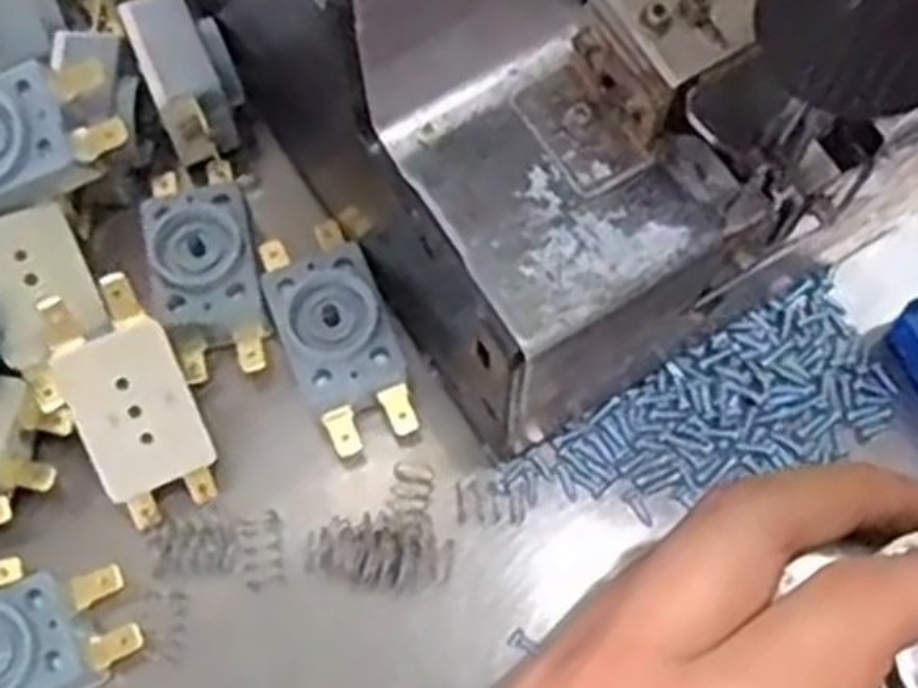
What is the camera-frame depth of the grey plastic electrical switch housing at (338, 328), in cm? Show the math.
Opposite edges: (273, 240), (359, 457)
True span across the view ≈ 5.7 cm
Apparent span = √((359 − 273)² + (457 − 240)²) = 233 px
Focal length ≈ 1160 px
Depth = focal length × true span ÷ apparent span = 1160 × 5.7 ÷ 233 = 28.4 cm
